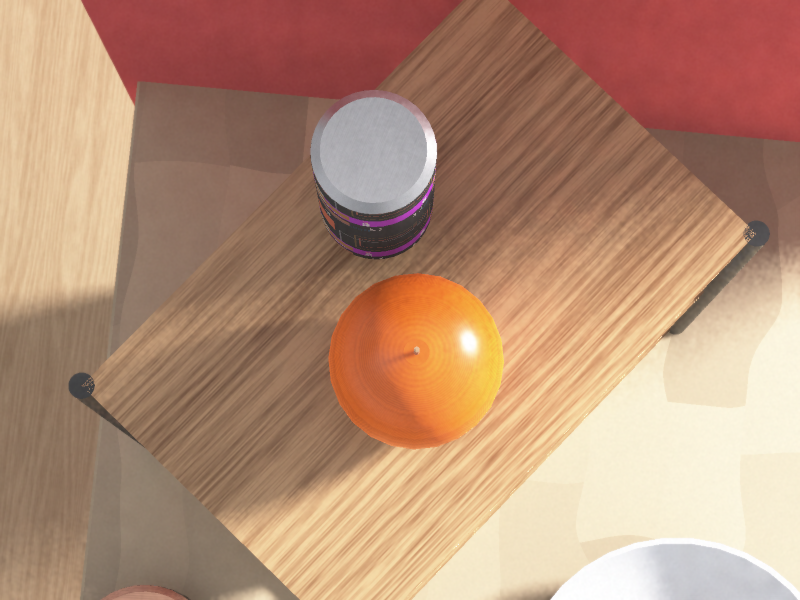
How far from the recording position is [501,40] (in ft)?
3.842

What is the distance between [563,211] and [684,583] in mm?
380

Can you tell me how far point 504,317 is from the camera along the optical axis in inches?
45.40

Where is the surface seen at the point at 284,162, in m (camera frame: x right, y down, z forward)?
(-0.071, -0.085, 1.514)

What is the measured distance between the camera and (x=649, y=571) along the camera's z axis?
1.457 meters

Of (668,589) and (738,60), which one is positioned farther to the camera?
(668,589)

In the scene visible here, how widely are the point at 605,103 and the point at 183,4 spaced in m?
0.270

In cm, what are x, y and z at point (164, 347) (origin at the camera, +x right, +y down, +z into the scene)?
(-11.0, 2.2, 115.1)

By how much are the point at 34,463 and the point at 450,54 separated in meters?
1.326

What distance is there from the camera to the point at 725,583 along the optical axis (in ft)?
4.782

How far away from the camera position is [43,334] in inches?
95.52

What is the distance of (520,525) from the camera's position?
4.867 feet

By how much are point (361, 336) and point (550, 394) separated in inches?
4.38

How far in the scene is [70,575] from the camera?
2395mm

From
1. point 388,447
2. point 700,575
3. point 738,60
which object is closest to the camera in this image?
point 388,447

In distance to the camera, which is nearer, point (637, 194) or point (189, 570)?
point (637, 194)

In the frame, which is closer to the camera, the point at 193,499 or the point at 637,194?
the point at 637,194

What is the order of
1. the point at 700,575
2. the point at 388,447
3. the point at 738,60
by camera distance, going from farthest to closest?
the point at 700,575
the point at 738,60
the point at 388,447

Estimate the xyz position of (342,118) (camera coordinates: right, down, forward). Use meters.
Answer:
(-0.024, -0.076, 1.029)

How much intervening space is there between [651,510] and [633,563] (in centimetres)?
4.7

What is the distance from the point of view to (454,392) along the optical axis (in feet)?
3.547

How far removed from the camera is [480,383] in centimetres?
108.8

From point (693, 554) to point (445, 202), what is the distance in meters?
0.378
